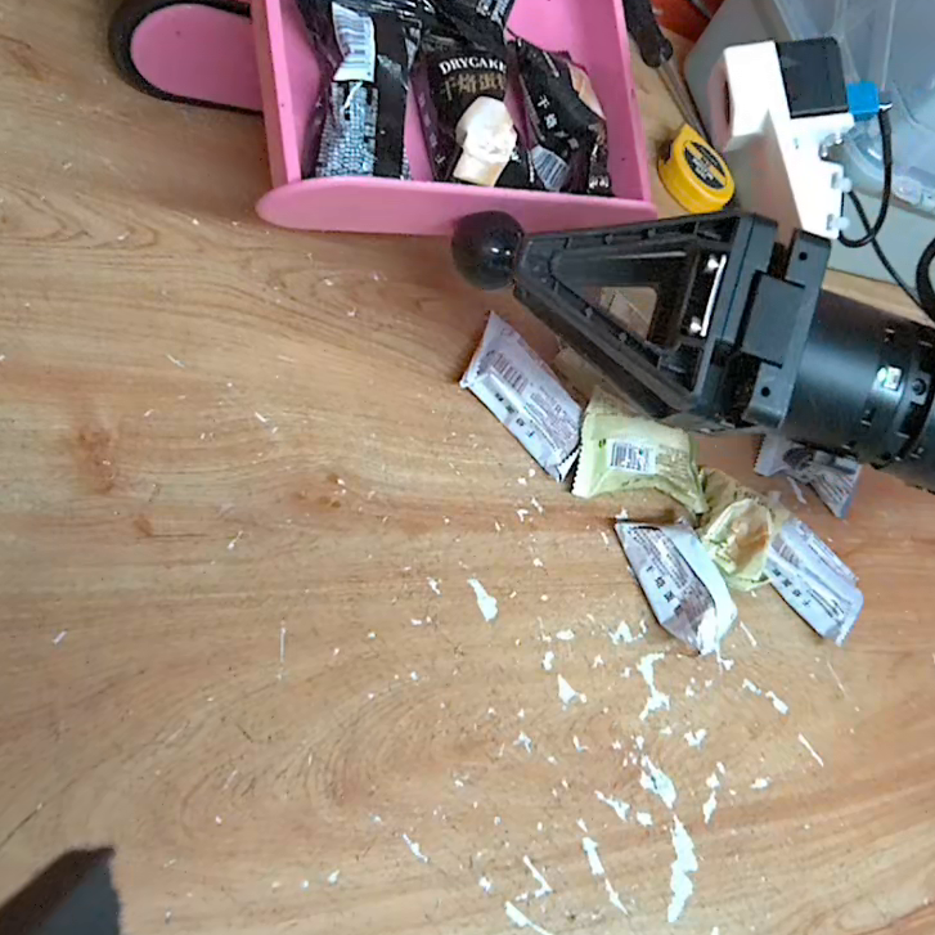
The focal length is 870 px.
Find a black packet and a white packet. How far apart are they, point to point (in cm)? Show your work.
Black packet: pixel (365, 18), depth ≈ 31.9 cm
White packet: pixel (512, 377), depth ≈ 43.2 cm
Gap across the image ≈ 13.2 cm
Depth gap = 43.2 - 31.9 = 11.3 cm
Distance = √(gap across the image² + depth gap²) = √(13.2² + 11.3²) = 17.4 cm
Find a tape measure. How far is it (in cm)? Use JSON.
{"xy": [692, 169], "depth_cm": 62.3}
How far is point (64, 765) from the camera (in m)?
0.26
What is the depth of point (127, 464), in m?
0.32
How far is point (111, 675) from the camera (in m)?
0.28
